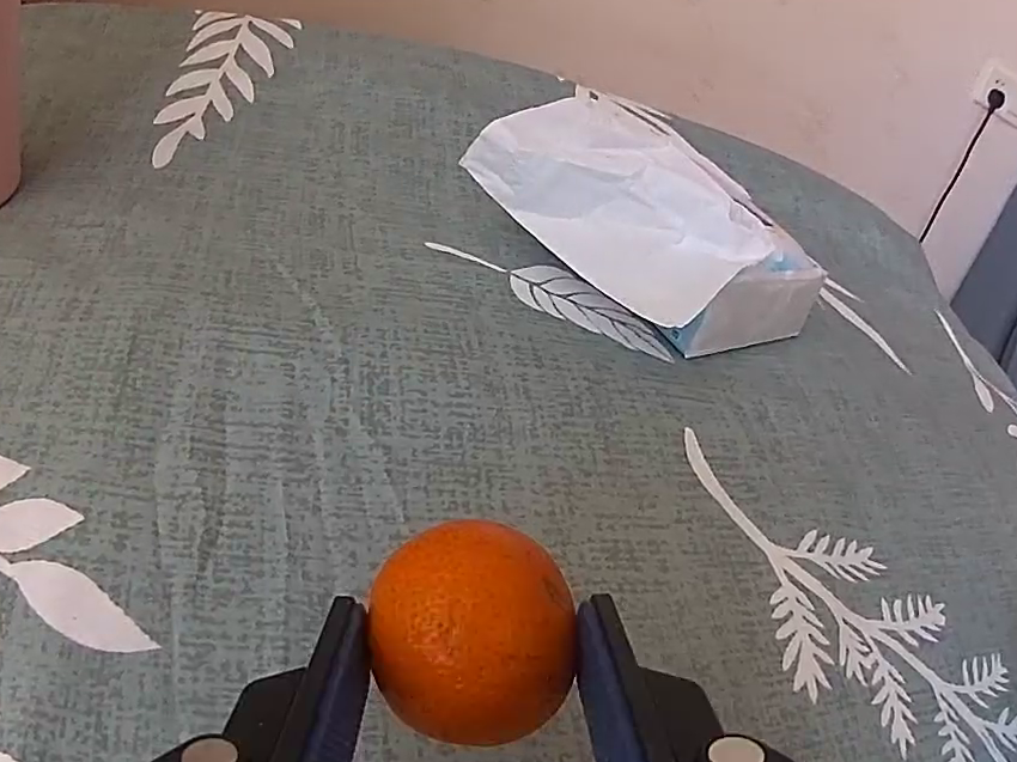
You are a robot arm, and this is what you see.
which direction does the tissue box seen at [768, 299] need to be dragged to reach the orange seen at [469, 613], right or left?
[A] right
[B] left
=> [B]
Toward the orange seen at [469, 613]: does the tissue box seen at [768, 299] go closer to the camera or farther from the camera?
[A] farther
[B] closer
=> [B]
Can you confirm whether the orange seen at [469, 613] is narrower than 1.3 centimetres?
[A] Yes
[B] No
=> [B]
The orange seen at [469, 613] won't move. To reach it, does the tissue box seen at [768, 299] go up or down in the image?
[A] up
[B] down
=> [B]
